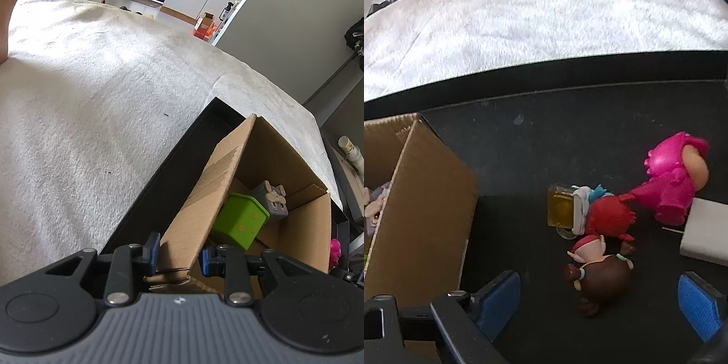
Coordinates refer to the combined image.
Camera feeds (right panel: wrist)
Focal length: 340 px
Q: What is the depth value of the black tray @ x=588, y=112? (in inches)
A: Somewhere near 10.6 in.
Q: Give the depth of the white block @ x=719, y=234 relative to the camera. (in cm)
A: It's 17.7 cm away.
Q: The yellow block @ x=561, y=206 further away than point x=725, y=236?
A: yes
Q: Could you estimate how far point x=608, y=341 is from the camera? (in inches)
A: About 7.2 in.
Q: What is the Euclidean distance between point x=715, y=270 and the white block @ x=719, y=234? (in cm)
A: Estimated: 2.5 cm.
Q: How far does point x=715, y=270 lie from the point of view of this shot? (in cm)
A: I'd estimate 18.3 cm.
